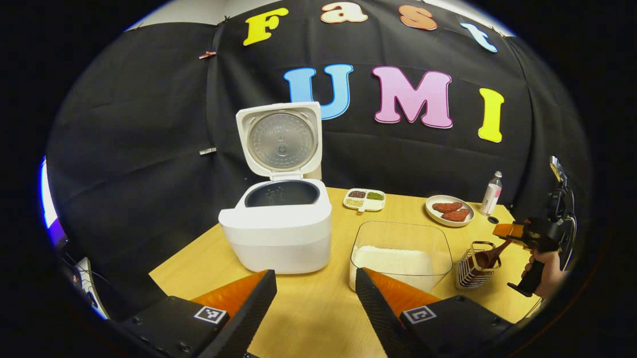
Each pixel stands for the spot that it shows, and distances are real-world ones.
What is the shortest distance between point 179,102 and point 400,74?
1101 mm

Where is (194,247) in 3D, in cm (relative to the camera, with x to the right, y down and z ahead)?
(-39.1, 24.1, 44.4)

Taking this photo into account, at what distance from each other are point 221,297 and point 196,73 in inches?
48.39

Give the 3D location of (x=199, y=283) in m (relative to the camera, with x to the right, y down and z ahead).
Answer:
(-0.302, 0.294, 0.319)

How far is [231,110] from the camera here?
0.898 m

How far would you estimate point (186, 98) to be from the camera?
28.85 inches

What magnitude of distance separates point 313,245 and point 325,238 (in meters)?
0.027

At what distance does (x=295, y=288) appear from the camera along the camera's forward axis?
1.103 ft

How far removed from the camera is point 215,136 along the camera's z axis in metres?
0.935

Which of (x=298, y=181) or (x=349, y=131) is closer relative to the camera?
(x=298, y=181)

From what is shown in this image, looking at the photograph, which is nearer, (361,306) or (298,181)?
(361,306)

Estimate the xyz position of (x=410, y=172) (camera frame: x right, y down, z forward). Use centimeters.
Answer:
(41.4, -4.0, 75.2)

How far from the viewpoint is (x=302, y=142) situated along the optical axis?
52.3 cm

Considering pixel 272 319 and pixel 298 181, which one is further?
pixel 298 181

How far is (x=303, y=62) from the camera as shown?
0.712m

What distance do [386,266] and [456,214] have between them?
14.97 inches

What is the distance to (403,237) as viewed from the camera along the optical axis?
0.398 metres

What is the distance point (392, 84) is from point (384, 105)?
0.385ft

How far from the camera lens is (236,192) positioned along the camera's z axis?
104.6 centimetres

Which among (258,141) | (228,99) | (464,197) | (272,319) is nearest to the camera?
(272,319)

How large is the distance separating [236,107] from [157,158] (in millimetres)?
533

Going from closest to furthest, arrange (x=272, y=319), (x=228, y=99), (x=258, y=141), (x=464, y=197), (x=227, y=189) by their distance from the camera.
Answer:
(x=272, y=319), (x=258, y=141), (x=464, y=197), (x=228, y=99), (x=227, y=189)

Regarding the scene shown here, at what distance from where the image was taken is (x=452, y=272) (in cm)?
31.1
